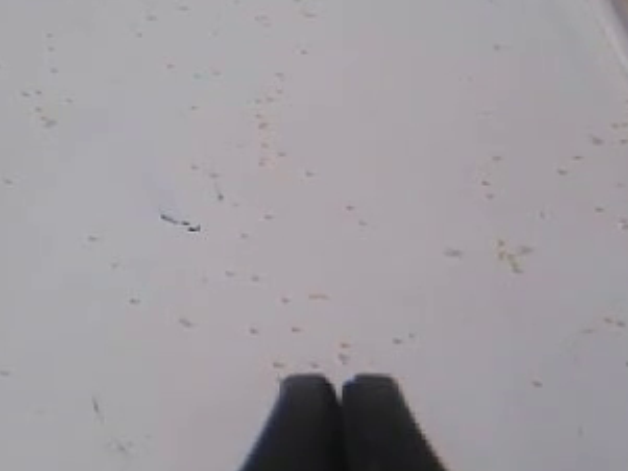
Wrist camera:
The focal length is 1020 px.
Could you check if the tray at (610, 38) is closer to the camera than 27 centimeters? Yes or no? No
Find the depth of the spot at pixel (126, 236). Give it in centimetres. 33.1
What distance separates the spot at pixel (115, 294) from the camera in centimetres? 31.5
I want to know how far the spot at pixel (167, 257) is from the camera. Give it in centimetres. 32.4
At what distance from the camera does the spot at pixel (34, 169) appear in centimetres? 35.7
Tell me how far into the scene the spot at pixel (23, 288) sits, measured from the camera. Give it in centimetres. 31.9
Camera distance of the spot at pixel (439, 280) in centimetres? 30.9
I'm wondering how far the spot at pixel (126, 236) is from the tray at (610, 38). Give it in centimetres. 18.8
